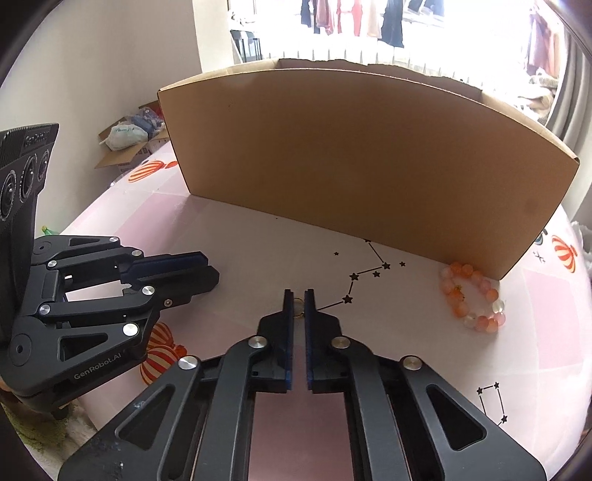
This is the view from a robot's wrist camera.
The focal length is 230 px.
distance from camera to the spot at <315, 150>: 0.121 m
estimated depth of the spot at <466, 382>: 0.086 m
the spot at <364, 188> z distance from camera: 0.128 m
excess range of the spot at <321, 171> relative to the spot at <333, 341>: 0.050 m
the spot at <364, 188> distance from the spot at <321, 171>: 0.027 m
